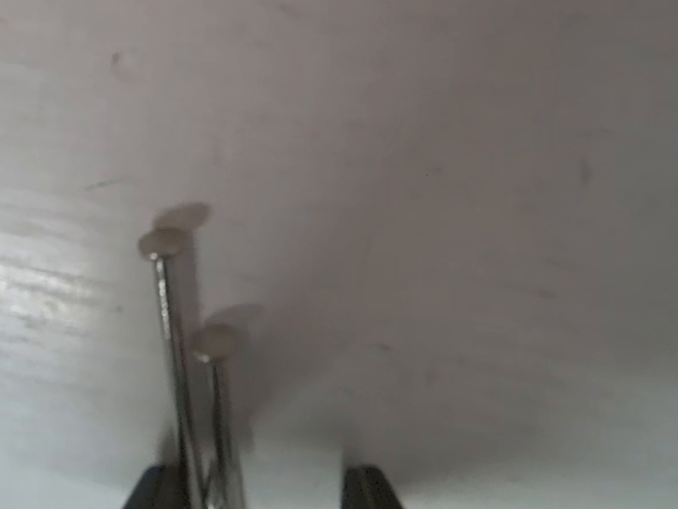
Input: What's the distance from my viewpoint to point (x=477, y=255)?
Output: approximately 0.092 m
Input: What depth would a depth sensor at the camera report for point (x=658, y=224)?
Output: approximately 0.095 m
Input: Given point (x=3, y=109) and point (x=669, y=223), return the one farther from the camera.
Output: point (x=669, y=223)
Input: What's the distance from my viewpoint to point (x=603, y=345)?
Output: approximately 0.103 m
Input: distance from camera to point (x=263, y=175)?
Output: approximately 0.081 m
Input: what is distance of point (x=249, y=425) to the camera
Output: approximately 0.099 m
